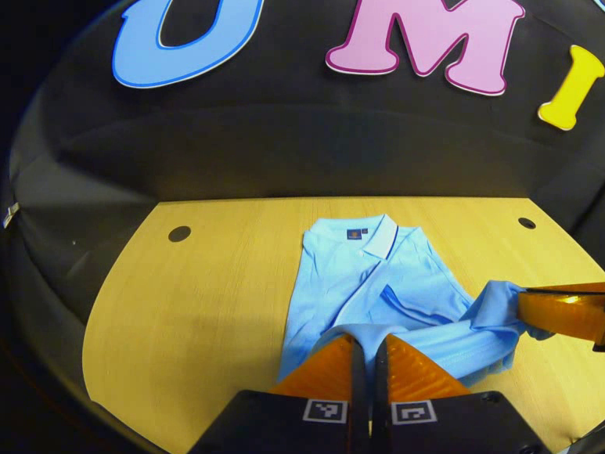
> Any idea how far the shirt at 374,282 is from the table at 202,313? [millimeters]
approximately 264 millimeters
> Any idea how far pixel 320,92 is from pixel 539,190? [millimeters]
approximately 696 millimeters
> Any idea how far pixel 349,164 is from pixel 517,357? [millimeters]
approximately 492 millimeters
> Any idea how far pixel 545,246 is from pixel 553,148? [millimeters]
approximately 317 millimeters
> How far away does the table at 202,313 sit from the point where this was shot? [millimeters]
approximately 327 millimeters
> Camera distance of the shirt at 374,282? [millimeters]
approximately 356 millimeters
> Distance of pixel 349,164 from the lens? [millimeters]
approximately 489 millimeters
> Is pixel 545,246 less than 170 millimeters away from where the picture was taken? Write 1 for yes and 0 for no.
0
